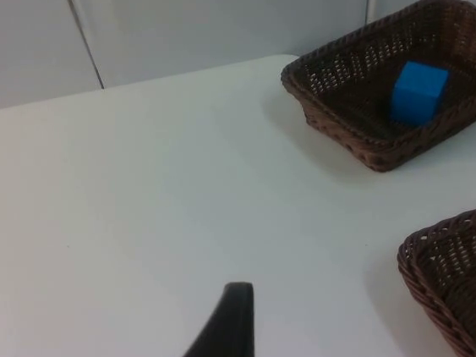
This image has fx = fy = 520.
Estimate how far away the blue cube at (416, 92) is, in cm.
59.4
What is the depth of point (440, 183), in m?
0.579
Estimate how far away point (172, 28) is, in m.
0.706
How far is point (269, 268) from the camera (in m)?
0.521
